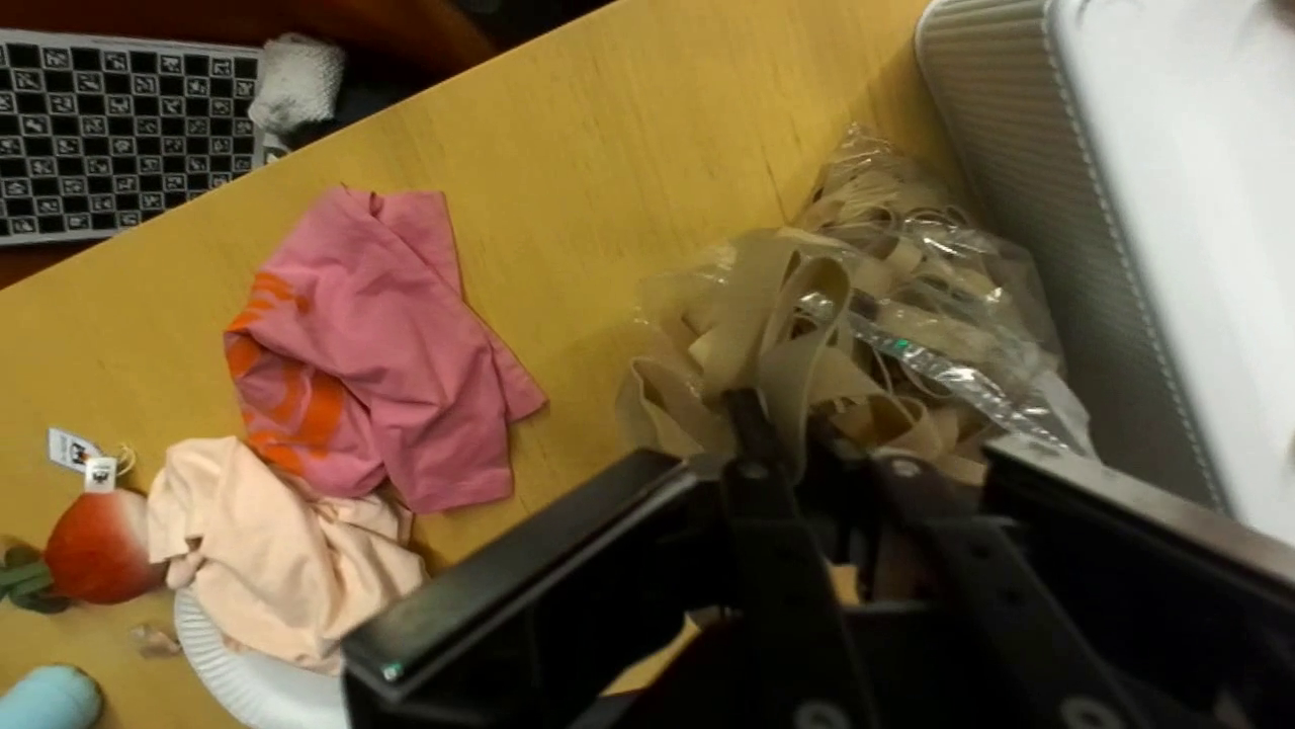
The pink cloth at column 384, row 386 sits 451 millimeters from the camera.
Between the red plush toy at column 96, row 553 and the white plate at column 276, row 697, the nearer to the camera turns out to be the red plush toy.
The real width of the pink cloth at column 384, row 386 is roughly 167 millimeters.
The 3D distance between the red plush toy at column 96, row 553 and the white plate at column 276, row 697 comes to 190 millimeters.
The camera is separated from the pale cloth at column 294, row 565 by 486 millimeters.
